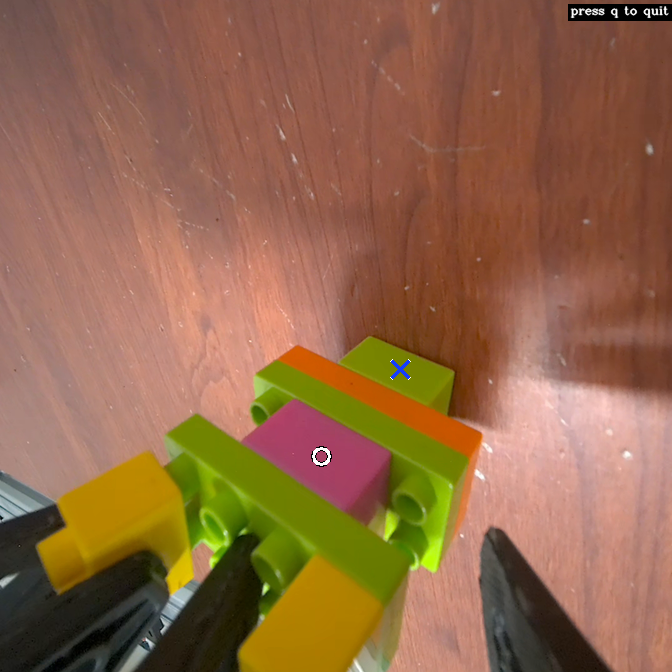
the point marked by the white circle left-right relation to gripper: Left
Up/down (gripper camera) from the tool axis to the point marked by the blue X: Up
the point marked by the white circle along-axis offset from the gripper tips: 1 cm
